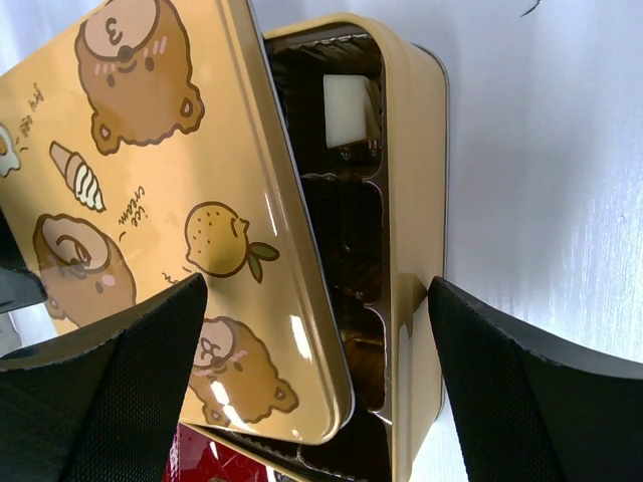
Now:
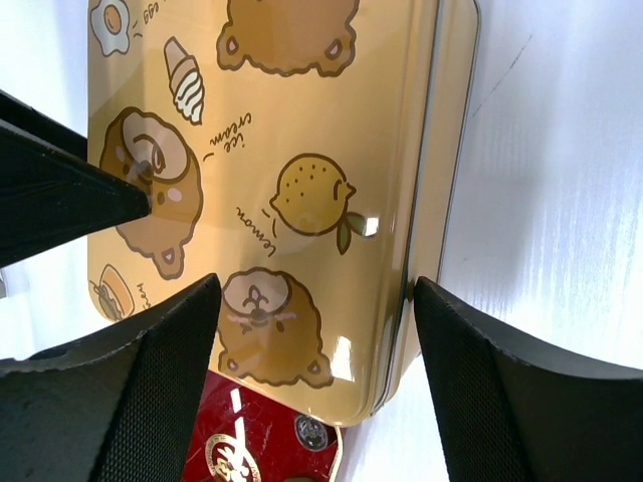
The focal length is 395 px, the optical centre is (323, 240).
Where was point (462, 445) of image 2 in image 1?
on the gripper
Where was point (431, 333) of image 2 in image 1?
on the gripper
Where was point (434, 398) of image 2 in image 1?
on the gripper
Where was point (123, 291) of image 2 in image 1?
hidden
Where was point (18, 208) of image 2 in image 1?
out of view
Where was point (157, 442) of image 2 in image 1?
on the gripper
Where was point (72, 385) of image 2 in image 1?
on the gripper
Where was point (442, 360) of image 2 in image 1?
on the gripper
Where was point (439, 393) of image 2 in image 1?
on the gripper
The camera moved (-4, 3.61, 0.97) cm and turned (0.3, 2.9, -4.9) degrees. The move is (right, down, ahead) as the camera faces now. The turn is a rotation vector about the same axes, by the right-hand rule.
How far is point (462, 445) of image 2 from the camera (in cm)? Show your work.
In image 1: it moves with the camera, so can't triangulate
Depth: about 9.9 cm
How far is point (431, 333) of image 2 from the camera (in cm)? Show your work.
In image 1: it moves with the camera, so can't triangulate
Depth: about 12.6 cm
